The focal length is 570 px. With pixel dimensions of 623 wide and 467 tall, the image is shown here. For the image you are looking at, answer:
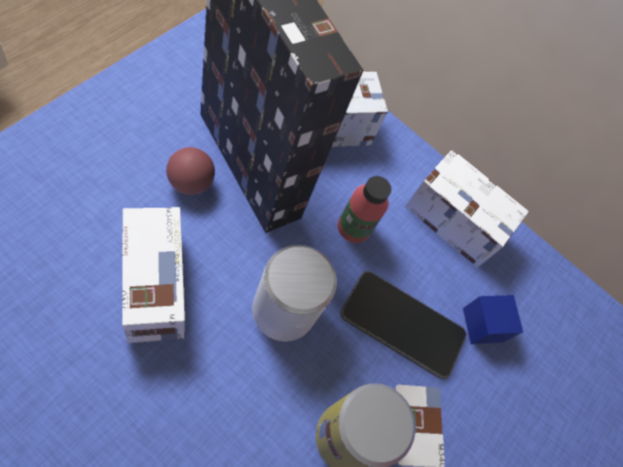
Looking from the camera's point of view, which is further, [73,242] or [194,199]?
[194,199]

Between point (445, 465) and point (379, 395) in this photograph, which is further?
point (445, 465)

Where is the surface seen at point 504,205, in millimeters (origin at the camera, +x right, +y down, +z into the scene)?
(243, -35, 709)

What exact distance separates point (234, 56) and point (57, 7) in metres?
1.623

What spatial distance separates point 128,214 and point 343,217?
0.250 meters

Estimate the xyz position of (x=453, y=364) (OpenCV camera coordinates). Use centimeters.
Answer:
(16.7, 15.5, 67.0)

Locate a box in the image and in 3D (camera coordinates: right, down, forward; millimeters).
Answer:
(466, 209), at (190, -29, 695)

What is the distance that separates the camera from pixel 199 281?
659mm

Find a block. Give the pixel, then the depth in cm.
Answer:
(493, 319), 66.3 cm

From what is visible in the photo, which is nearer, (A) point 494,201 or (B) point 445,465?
(B) point 445,465

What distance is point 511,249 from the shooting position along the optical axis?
76.8 cm

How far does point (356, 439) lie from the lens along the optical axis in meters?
0.511

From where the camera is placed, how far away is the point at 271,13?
0.481m

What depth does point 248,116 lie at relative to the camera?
0.603 m

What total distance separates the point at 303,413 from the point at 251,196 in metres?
0.260

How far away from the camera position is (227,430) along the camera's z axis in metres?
0.597

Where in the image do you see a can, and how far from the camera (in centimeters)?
(293,292), 55.9 centimeters

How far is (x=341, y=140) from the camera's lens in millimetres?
768

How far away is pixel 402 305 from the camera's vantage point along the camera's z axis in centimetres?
68.9

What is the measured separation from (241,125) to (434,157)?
0.308 metres
